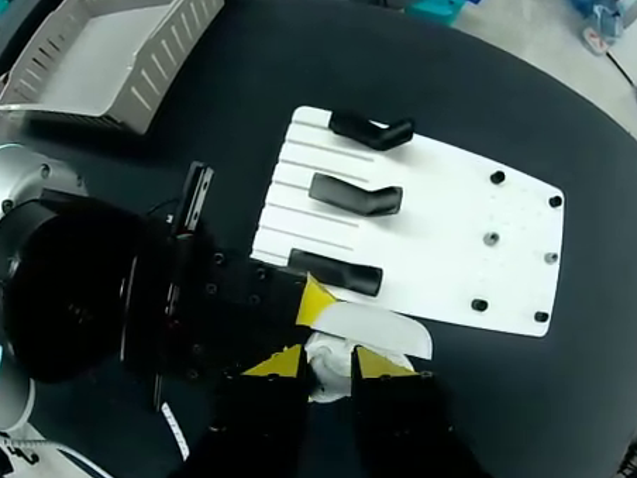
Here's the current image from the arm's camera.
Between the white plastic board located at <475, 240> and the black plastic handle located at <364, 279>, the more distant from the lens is the white plastic board.
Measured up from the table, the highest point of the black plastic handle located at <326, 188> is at 47 mm.
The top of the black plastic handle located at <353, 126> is 47 mm above the table.
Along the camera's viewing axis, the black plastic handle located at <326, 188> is 220 mm out.
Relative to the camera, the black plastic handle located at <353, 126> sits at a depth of 231 mm.
